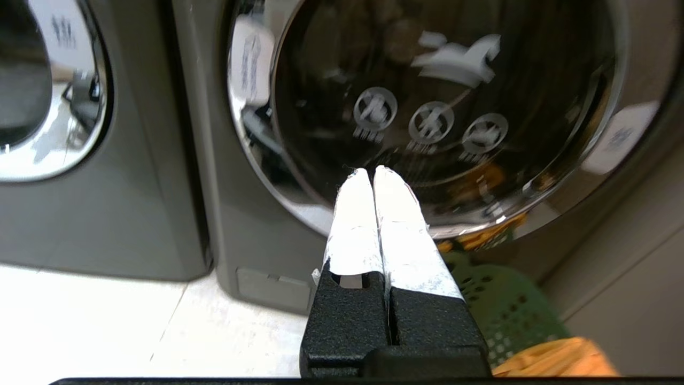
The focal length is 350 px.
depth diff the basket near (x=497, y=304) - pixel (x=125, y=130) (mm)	142
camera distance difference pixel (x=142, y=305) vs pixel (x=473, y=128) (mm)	319
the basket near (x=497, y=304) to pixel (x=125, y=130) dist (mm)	721
